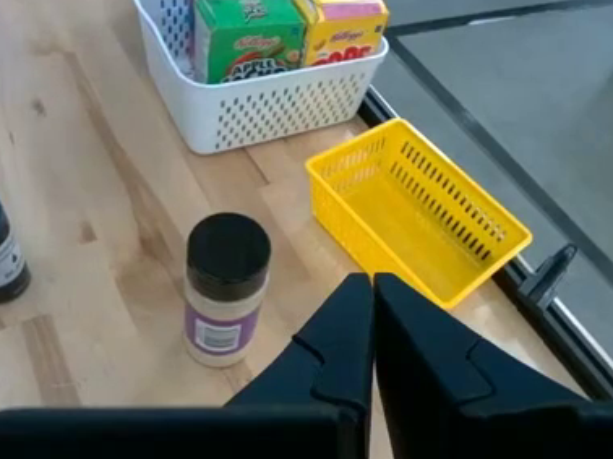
<question>False or true: the yellow bin near 424,229 is not larger than the yellow box near 344,12 in real life?</question>
<answer>false</answer>
<question>Held at the same distance in front of a wrist camera, which would block less of the view, the green box near 247,25 or the yellow bin near 424,229?</question>
<answer>the green box</answer>
